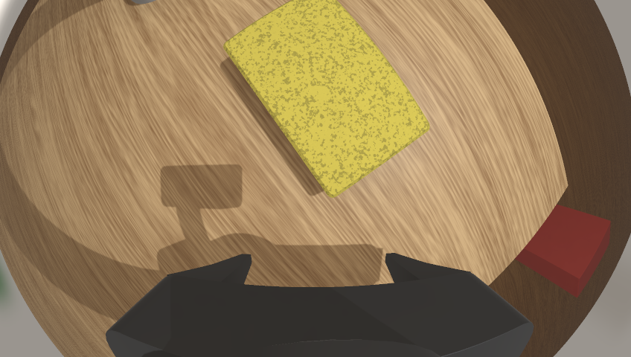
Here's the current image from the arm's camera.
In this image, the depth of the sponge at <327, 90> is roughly 116 millimetres.
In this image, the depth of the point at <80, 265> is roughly 164 millimetres.
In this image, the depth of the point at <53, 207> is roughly 155 millimetres.
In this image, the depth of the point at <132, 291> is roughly 167 millimetres.
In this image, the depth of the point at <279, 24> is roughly 110 millimetres.
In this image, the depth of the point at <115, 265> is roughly 163 millimetres.
